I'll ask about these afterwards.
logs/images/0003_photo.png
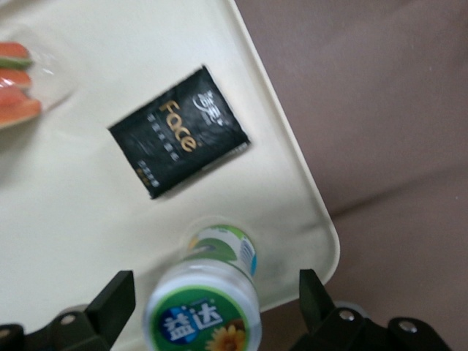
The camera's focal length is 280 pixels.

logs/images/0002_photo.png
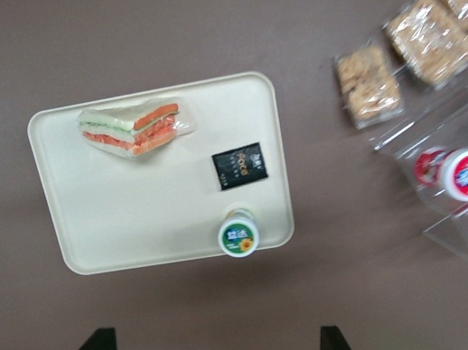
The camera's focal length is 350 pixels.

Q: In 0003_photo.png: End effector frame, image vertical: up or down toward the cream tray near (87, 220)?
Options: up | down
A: up
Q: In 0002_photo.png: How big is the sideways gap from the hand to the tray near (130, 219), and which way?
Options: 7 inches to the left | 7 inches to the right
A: 7 inches to the left
